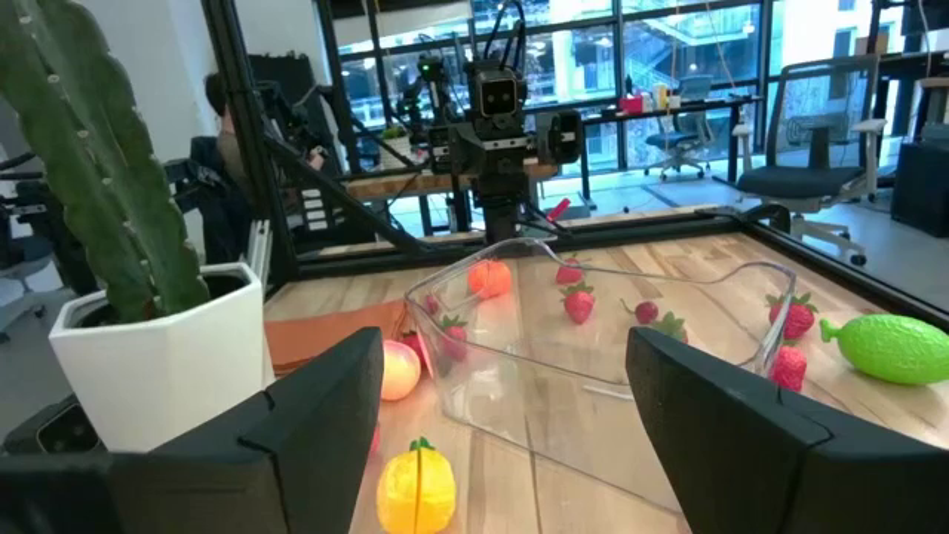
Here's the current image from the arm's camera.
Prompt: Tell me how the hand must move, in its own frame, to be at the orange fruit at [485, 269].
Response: Right 0.001 m, then down 0.118 m, then forward 0.360 m

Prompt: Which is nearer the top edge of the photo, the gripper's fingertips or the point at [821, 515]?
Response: The gripper's fingertips

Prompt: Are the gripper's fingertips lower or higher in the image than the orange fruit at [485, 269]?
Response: Lower

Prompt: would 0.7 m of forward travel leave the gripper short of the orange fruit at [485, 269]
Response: Nope

